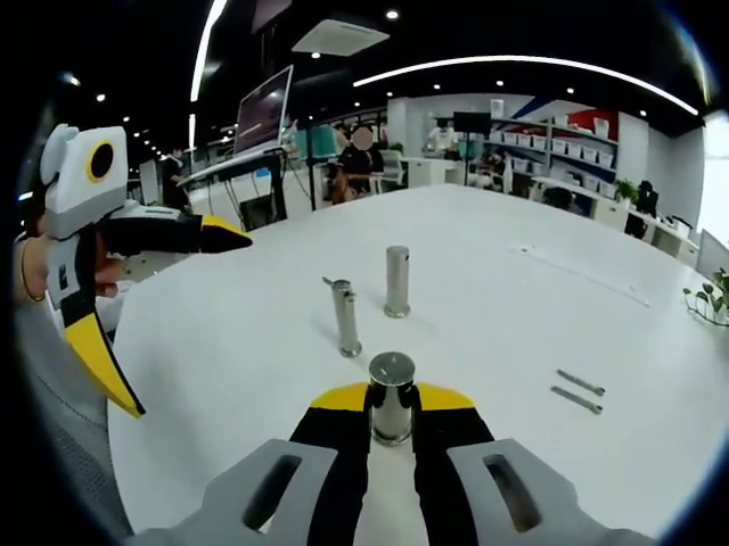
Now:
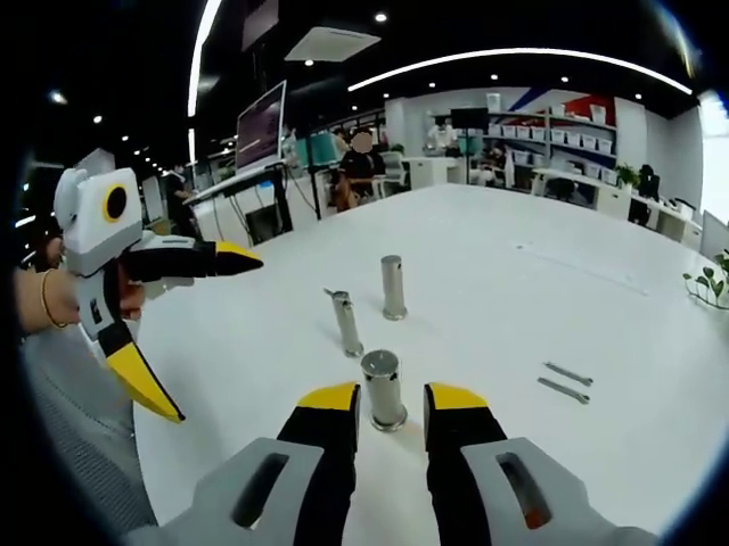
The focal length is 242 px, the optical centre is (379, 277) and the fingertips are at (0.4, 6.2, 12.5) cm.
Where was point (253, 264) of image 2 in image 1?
[242, 242]
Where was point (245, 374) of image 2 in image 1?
[229, 368]
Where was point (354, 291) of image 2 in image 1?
[356, 282]
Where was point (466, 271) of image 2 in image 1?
[471, 270]
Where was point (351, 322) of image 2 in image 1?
[351, 317]
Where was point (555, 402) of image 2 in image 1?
[568, 411]
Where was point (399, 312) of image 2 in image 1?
[401, 309]
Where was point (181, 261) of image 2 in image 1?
[164, 233]
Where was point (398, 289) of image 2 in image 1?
[402, 284]
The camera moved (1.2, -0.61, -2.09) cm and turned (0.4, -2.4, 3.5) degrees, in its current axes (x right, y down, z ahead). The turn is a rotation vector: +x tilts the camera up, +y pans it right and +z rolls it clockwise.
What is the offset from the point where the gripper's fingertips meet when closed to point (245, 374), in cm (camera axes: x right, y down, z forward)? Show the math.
Same point in image 1: (229, 368)
Lens distortion: too large to triangulate
Estimated depth ≈ 19.1 cm
Right of the camera ≈ -12.8 cm
Down from the camera ≈ 9.3 cm
Offset = (right, down, depth) − fingertips = (-12.8, 9.3, 19.1) − (0.4, 6.2, 12.5) = (-13.2, 3.1, 6.6) cm
Between the fingers? no
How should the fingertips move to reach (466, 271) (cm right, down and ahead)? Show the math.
Same point in image 1: (471, 270)
Lens distortion: small
Corrected for the turn = (471, 270) rotated by (-0.4, 2.4, -3.5) degrees = (482, 266)
Disparity in x = 482 − 466 = 16 px
Pixels from centre = 482 − 379 = 103 px
Depth = (focal length × move right − pixels from centre × move ahead) ÷ disparity = (242 × 1.2 − 103 × (-2.09)) ÷ 16 = (290.4 − (-215.27)) ÷ 16 = 505.67 ÷ 16 = 31.6 cm
Right of the camera ≈ 11.9 cm
Down from the camera ≈ -0.9 cm
Offset = (right, down, depth) − fingertips = (11.9, -0.9, 31.6) − (0.4, 6.2, 12.5) = (11.5, -7.1, 19.1) cm
Between the fingers? no
